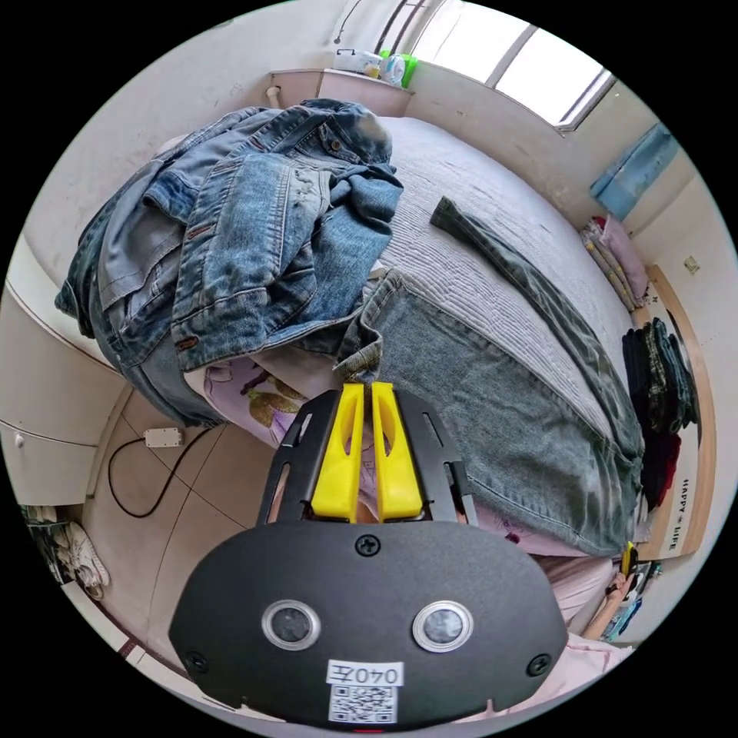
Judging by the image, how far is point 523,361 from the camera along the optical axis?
0.261m

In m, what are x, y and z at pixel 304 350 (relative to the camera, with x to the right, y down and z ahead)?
(-0.068, -0.024, 0.205)

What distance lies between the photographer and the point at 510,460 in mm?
231

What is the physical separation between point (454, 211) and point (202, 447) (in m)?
0.947

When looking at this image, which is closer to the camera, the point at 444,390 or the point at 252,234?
the point at 252,234

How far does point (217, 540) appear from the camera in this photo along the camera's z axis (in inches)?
19.61

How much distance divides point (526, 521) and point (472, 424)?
0.169 m

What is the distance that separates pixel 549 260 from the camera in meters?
0.512

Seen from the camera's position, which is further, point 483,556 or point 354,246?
point 354,246

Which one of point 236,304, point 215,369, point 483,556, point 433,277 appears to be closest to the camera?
point 483,556

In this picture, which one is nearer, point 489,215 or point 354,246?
point 354,246

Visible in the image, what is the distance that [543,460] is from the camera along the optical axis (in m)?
0.238

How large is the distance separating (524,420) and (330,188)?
1.435ft

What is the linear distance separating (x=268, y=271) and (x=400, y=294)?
148 mm

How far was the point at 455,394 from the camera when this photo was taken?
9.08 inches

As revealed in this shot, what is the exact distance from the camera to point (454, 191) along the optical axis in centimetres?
45.6

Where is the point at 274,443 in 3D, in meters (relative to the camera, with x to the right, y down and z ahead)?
(-0.097, 0.066, 0.194)

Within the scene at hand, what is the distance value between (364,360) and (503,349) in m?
0.202

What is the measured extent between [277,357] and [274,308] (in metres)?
0.047

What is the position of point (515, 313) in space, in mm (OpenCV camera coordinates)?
(243, -107, 314)

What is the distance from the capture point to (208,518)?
20.22 inches

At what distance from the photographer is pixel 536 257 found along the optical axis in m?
0.469

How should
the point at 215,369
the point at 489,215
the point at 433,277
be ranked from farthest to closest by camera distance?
the point at 489,215
the point at 433,277
the point at 215,369
